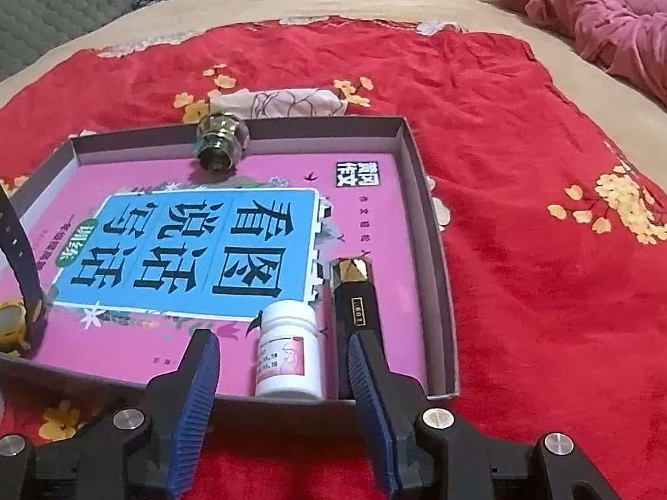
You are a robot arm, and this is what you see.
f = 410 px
**In pixel coordinates with the origin at the top-left and y increasing downward, which has the larger y value: the white pill bottle @ (x=292, y=351) or the metal knob?**
the white pill bottle

**To line the black lighter up horizontally with the metal knob in the image, which way should it not slide, left or right?**
right

**Is the claim 'the metal knob is nearer the camera than the black lighter' true?**
no

**Suppose a light puff of air blows the metal knob slightly toward the camera's left. Do the metal knob and the black lighter end up further apart or closer together?**
further apart

**If each object's y is its pixel distance from the top edge of the image, which is nearer zero, the black lighter or the metal knob?**
the metal knob

